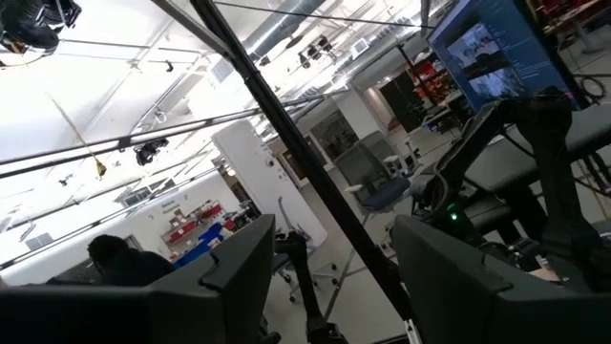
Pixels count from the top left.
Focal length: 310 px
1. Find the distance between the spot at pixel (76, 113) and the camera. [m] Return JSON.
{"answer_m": 3.21}
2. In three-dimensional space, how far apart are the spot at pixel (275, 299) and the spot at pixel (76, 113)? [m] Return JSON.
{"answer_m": 3.06}
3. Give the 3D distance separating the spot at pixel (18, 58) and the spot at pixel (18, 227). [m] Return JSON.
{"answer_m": 3.55}
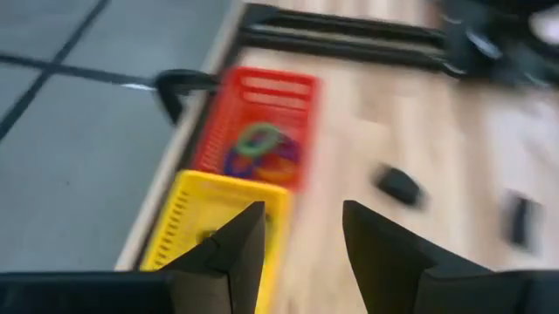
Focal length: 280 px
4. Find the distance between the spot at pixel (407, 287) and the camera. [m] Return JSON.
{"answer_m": 0.06}
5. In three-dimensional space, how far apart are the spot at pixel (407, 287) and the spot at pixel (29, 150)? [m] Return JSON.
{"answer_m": 1.64}
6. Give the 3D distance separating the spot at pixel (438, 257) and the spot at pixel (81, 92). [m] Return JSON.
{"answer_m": 1.71}
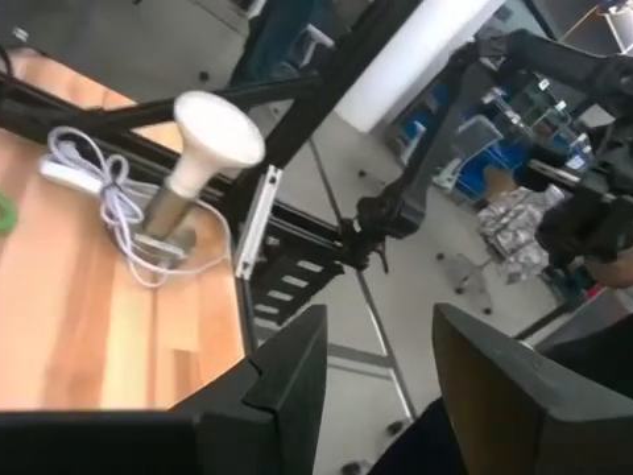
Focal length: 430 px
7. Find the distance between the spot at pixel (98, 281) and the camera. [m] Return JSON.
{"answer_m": 0.42}
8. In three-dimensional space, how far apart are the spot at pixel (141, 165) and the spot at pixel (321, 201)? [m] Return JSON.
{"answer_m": 2.46}
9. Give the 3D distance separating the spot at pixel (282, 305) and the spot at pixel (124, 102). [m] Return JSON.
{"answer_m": 0.41}
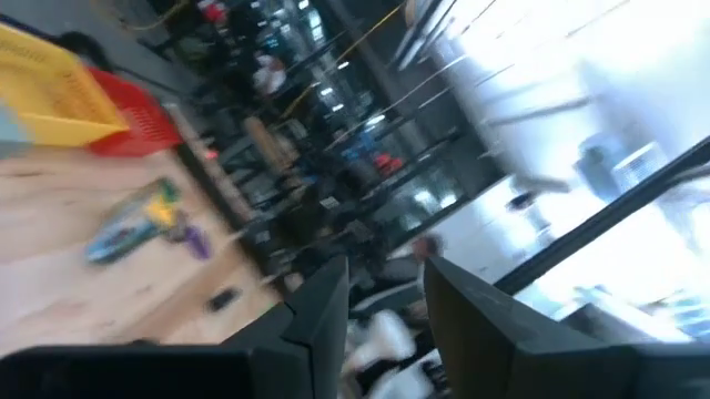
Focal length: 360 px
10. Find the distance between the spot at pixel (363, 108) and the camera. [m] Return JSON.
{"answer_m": 4.49}
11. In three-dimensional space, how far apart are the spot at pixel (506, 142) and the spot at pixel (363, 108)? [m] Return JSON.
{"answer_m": 1.82}
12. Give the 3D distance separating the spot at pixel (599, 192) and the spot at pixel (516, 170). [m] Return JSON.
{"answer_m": 1.43}
